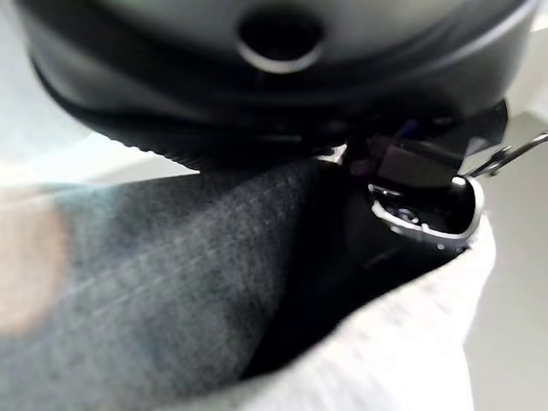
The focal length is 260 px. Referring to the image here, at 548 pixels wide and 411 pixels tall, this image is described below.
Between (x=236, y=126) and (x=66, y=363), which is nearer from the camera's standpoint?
(x=66, y=363)

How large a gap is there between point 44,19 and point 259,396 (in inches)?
3.09

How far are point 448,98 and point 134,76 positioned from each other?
5.6 centimetres

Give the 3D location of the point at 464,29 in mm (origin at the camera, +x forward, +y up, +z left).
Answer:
(35, 25, -24)

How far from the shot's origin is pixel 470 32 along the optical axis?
0.035 m

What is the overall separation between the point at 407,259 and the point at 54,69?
77mm

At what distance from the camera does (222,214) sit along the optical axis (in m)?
0.060

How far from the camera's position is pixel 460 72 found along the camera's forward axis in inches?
1.68

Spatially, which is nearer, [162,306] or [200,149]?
[162,306]

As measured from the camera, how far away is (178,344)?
0.153 feet

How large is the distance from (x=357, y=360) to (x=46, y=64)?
6.8cm

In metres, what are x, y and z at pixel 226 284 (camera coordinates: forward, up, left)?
(0.054, -0.014, 0.012)

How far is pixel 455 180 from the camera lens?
61mm

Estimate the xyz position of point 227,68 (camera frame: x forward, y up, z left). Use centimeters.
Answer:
(4.7, 2.7, 1.1)

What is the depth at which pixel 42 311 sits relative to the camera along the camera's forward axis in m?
0.040

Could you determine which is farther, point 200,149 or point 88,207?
point 200,149

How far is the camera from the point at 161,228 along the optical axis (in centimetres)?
5.2

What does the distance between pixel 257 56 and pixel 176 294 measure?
46 millimetres

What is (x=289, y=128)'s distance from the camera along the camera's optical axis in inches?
2.55

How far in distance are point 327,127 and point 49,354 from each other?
2.66 inches

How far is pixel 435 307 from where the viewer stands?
0.156ft
